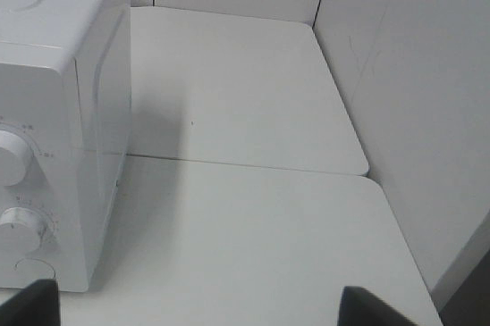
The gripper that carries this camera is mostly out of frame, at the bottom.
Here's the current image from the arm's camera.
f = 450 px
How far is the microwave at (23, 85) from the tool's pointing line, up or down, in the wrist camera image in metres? 0.037 up
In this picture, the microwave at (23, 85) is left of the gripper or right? left
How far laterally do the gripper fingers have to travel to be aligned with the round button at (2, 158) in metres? 0.134 to the left
